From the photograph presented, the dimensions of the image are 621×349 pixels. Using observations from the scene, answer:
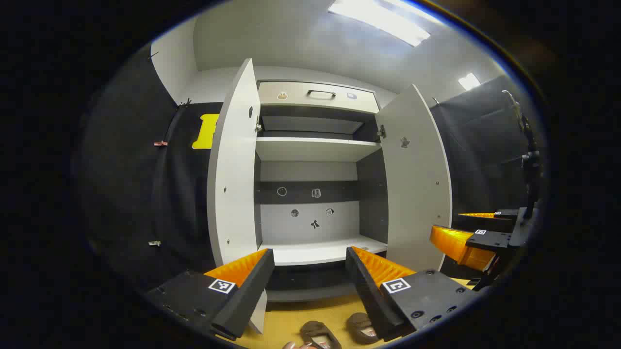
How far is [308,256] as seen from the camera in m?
0.473

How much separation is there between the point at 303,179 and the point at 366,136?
38.9 cm

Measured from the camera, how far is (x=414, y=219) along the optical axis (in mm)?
384

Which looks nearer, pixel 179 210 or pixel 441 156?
pixel 441 156

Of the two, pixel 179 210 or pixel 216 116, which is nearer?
pixel 179 210

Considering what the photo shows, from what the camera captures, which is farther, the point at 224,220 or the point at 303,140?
the point at 303,140

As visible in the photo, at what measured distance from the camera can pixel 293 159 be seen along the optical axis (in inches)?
29.56

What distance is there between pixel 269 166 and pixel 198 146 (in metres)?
0.609

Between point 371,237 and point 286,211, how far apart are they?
16.67 inches

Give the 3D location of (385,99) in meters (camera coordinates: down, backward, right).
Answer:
(-1.454, -2.051, 1.252)

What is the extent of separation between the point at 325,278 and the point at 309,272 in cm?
10.6

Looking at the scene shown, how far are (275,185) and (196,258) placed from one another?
2.576 feet

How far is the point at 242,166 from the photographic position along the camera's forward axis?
1.146 ft

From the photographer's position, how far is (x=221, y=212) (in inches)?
8.15

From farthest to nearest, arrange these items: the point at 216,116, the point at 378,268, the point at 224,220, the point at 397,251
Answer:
the point at 216,116
the point at 397,251
the point at 224,220
the point at 378,268

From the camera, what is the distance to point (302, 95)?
580 mm

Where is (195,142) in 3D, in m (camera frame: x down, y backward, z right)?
(-0.275, -0.846, -0.798)

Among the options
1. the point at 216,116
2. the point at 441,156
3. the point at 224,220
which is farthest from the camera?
the point at 216,116

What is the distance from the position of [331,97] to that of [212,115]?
92.9 cm

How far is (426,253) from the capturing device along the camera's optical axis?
11.70 inches

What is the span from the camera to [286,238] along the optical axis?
0.691m

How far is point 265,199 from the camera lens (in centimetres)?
70.9

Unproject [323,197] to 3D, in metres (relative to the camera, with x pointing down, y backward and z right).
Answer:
(0.116, -0.754, 0.069)
